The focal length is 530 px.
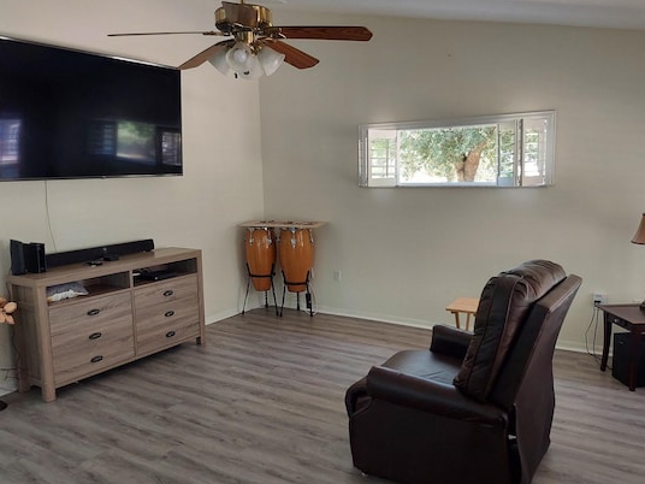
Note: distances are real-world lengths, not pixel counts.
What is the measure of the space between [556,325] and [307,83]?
12.8ft

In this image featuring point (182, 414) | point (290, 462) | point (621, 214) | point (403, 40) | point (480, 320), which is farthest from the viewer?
point (403, 40)

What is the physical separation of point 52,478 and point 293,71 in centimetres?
429

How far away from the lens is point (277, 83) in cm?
566

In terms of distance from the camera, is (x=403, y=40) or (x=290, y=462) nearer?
(x=290, y=462)

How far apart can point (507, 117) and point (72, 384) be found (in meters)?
4.02

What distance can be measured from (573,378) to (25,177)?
4069mm

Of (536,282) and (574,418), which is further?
(574,418)

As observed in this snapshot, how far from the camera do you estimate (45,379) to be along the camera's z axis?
3.51 metres

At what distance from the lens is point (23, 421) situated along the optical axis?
3270mm

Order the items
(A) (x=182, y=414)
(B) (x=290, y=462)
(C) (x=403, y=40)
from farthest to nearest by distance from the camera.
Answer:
1. (C) (x=403, y=40)
2. (A) (x=182, y=414)
3. (B) (x=290, y=462)

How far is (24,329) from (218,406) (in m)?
1.44

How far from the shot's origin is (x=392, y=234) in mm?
5175

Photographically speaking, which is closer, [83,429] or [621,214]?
[83,429]

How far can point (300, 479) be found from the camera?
103 inches

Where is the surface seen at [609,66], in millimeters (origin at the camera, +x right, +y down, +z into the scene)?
(2187, -1335, 4016)

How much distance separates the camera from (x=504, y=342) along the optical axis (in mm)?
2156

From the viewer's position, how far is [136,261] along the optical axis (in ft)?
13.4

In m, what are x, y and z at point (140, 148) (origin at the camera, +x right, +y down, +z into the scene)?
(-1.51, -0.77, 4.36)

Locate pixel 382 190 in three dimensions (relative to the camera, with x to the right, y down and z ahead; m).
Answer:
(0.59, -0.50, 5.18)

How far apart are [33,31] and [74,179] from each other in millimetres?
1066

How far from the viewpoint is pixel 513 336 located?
7.11 feet

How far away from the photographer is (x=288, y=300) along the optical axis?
5.97 meters
